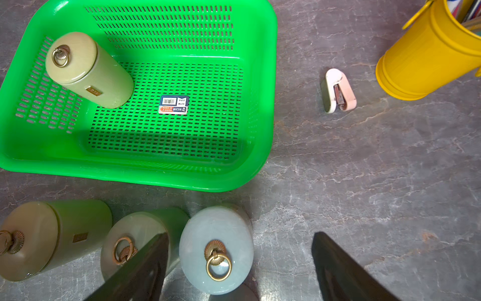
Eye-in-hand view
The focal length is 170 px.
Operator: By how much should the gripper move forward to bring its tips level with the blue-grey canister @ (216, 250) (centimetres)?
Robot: 4.6 centimetres.
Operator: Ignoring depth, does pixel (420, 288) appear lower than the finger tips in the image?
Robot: Yes.
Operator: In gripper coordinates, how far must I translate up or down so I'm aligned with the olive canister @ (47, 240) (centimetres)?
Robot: For the arm to point straight at the olive canister @ (47, 240), its up/down shift in the gripper's own frame is 8.7 centimetres down.
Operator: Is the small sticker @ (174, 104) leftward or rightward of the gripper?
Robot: Left, I think.
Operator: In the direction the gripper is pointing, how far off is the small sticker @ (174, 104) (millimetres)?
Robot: It's 251 millimetres.
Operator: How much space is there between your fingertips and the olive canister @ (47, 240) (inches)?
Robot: The olive canister @ (47, 240) is 9.6 inches away.
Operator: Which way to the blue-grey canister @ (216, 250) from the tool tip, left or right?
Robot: It's left for the blue-grey canister @ (216, 250).
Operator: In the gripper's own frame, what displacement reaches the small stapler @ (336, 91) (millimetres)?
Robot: The fingertips will meet the small stapler @ (336, 91) after a gripper-frame move of 159 millimetres right, 42 millimetres up and 223 millimetres forward.
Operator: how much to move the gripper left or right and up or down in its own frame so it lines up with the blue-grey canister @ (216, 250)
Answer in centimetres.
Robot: Move the gripper 2.2 centimetres left and 7.4 centimetres down.
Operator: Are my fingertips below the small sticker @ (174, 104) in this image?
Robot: Yes.
